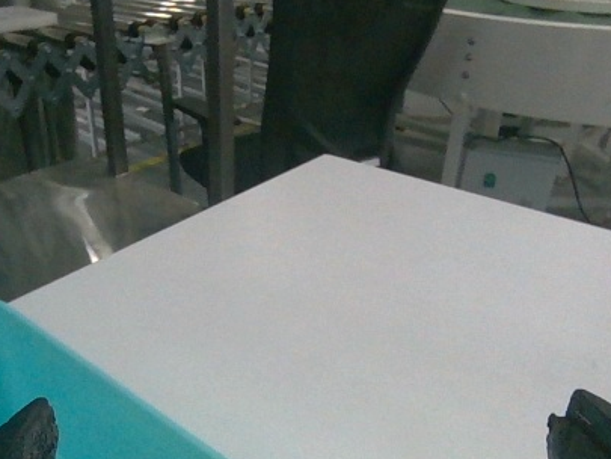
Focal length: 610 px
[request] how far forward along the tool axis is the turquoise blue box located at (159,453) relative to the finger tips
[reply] 14.7 cm
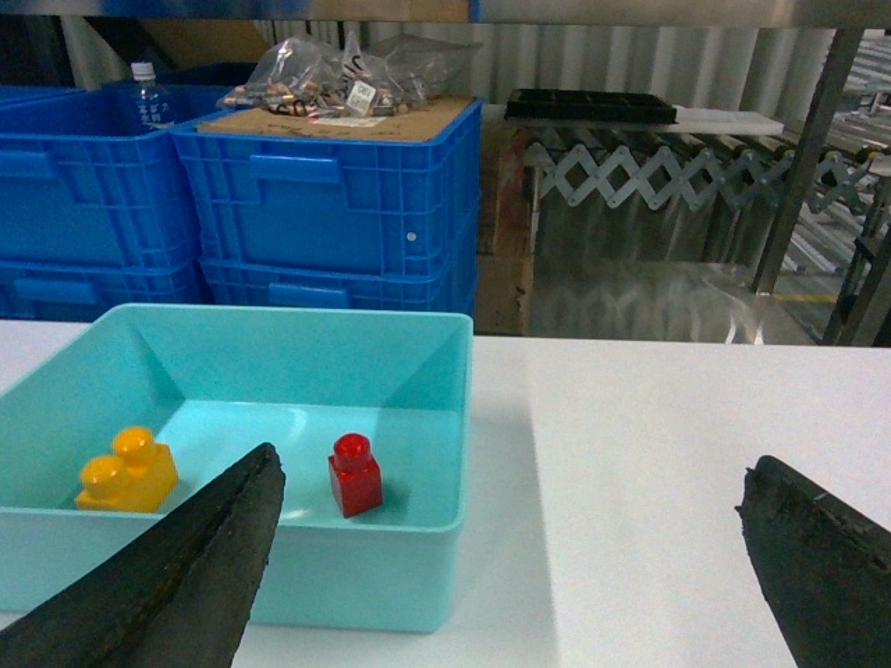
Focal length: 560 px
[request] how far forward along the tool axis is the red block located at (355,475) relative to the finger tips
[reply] 21.8 cm
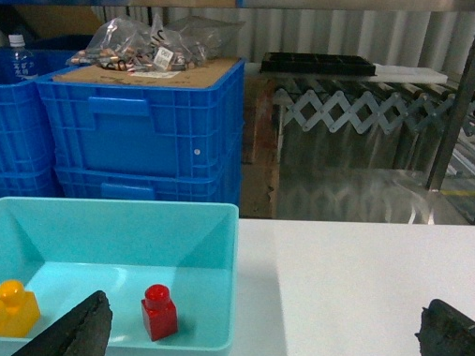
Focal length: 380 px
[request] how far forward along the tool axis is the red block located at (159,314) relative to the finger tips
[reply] 21.6 cm
